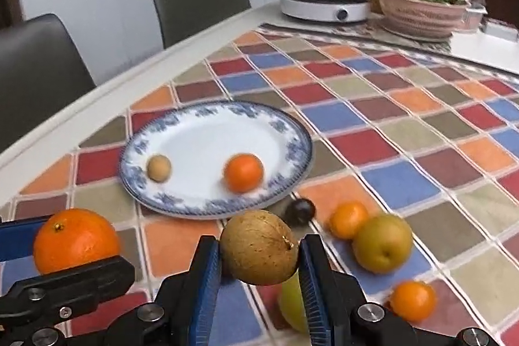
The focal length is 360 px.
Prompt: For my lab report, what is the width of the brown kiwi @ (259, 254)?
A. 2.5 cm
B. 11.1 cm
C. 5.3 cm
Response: A.

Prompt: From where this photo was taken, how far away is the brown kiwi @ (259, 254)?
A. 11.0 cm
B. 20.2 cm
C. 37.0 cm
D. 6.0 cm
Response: A.

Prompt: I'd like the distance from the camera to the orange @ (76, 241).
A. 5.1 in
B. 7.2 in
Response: A.

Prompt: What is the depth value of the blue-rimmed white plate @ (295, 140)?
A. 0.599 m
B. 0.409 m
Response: B.

